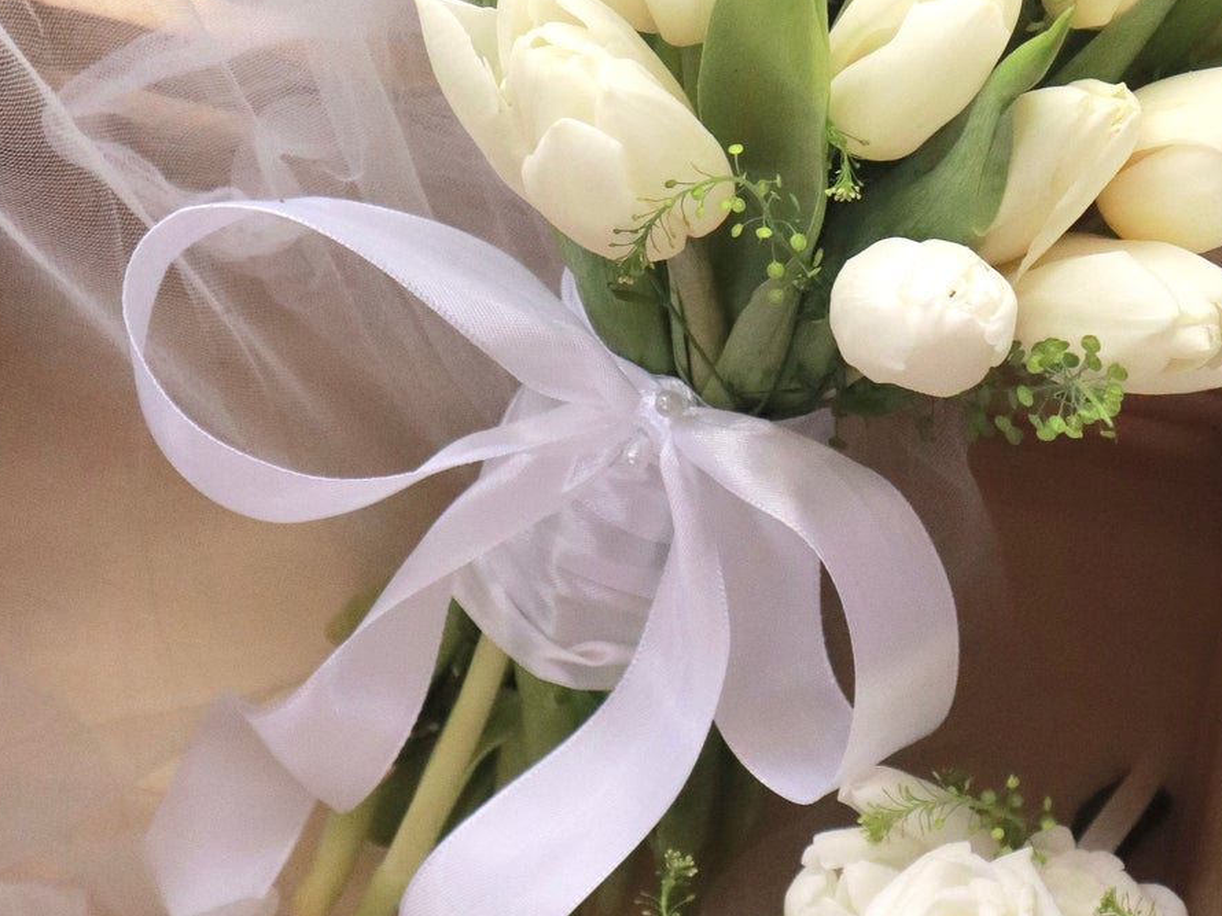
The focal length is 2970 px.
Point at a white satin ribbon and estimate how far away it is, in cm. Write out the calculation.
Location: (533, 478)
Opposite edges: (170, 460), (949, 615)
Span in pixels = sqrt((949 - 170)^2 + (615 - 460)^2) = 794 px
True span: about 15.1 cm
Depth = focal length * true span / span in pixels = 2970 * 15.1 / 794 = 56.5 cm
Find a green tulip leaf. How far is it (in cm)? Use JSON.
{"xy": [773, 83], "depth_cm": 49.4}
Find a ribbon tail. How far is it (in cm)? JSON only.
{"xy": [577, 799], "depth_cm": 56.4}
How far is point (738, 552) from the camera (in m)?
0.565
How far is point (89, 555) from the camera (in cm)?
61.6
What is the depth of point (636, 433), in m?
0.552
